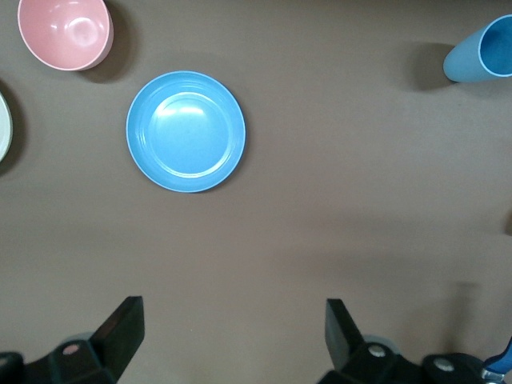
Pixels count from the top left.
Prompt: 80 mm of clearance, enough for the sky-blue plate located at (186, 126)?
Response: Nope

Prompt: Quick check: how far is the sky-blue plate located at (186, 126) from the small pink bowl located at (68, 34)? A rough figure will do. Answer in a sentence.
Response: My estimate is 236 mm.

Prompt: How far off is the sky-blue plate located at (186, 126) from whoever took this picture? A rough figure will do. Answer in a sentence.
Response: It's roughly 528 mm from the lens.

